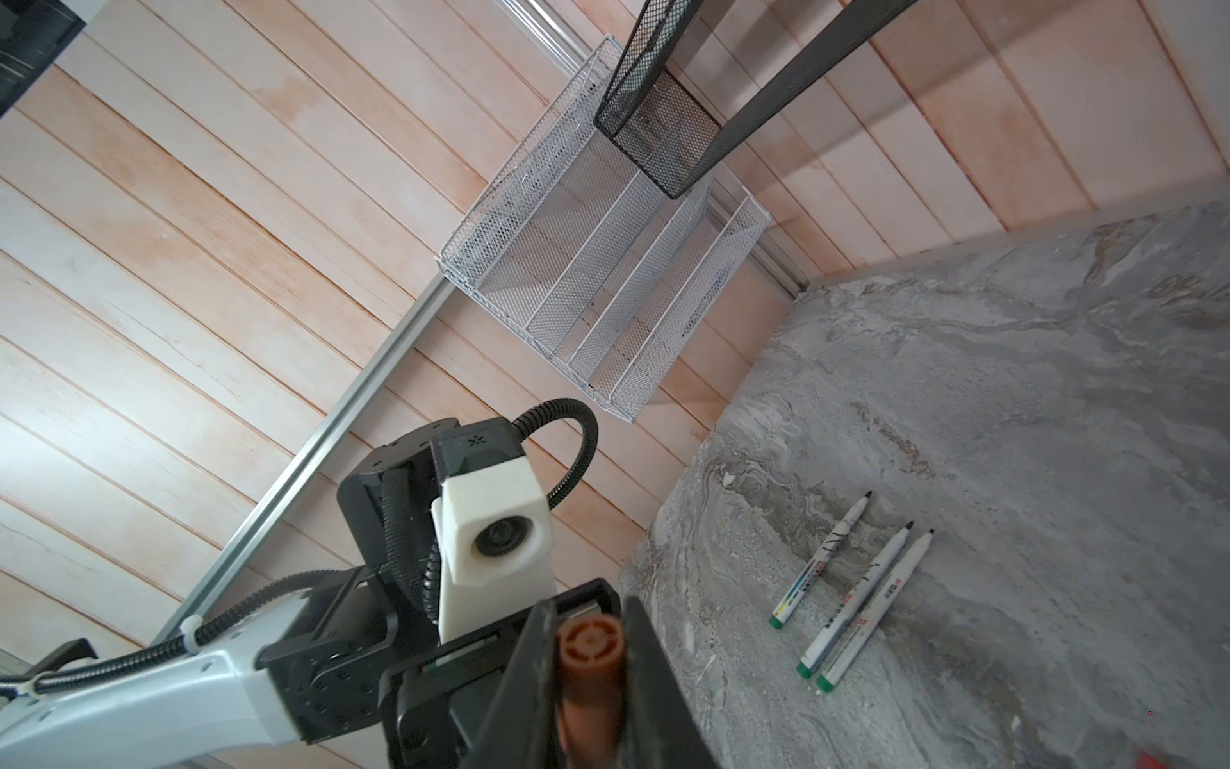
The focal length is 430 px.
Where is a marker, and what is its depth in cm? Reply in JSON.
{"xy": [843, 527], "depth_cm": 37.3}
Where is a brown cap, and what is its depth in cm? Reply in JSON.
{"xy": [587, 639], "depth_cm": 7.4}
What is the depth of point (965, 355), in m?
0.378
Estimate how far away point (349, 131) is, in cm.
59.0
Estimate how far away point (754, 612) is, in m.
0.399
